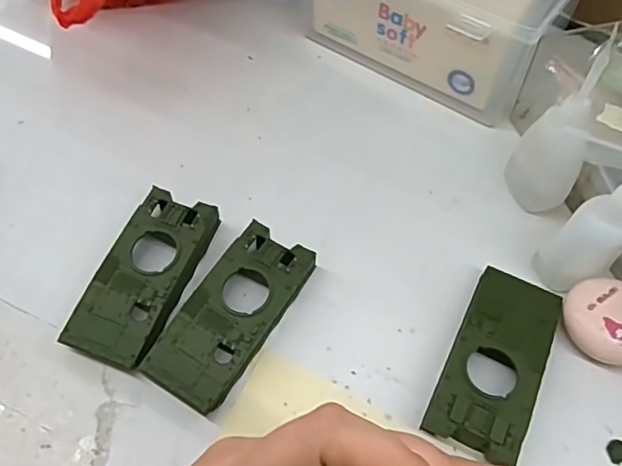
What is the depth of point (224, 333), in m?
0.297
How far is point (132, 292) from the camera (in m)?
0.310
